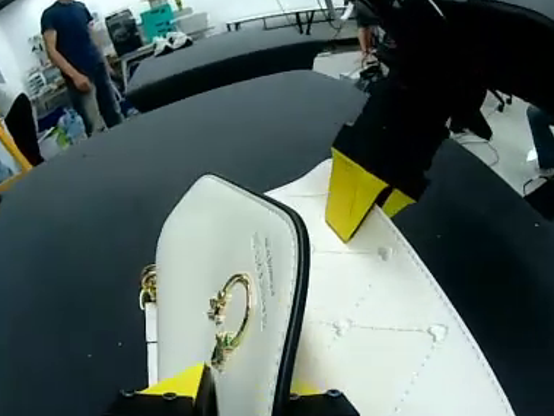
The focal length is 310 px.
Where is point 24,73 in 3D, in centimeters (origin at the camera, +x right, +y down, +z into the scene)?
(-369.7, -232.7, 325.0)

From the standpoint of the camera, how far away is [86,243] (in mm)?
273

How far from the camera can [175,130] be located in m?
0.47

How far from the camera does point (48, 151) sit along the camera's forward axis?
3.07 metres

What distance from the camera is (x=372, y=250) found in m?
0.14

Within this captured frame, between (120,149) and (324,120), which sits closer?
(324,120)

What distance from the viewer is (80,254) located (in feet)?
0.85

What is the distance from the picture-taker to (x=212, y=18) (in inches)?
148.35

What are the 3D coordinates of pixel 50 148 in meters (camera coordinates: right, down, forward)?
(-2.769, -0.886, 3.076)

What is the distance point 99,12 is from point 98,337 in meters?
4.91

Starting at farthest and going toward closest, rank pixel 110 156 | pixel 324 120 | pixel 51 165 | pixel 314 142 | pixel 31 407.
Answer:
pixel 51 165 > pixel 110 156 > pixel 324 120 > pixel 314 142 > pixel 31 407

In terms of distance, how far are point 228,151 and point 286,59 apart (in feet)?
2.47

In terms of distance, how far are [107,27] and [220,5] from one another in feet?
5.28

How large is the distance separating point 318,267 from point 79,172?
0.46m

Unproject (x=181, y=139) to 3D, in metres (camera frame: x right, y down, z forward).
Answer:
(-0.137, -0.104, 0.434)

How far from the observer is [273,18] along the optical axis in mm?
4093

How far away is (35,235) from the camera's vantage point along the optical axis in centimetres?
31.2

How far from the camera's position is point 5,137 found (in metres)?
1.09

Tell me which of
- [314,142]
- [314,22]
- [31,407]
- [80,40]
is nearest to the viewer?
[31,407]

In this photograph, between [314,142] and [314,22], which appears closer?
[314,142]

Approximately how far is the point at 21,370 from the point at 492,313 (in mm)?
349

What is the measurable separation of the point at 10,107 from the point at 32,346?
3657mm

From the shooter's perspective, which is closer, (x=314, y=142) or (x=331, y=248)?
(x=331, y=248)
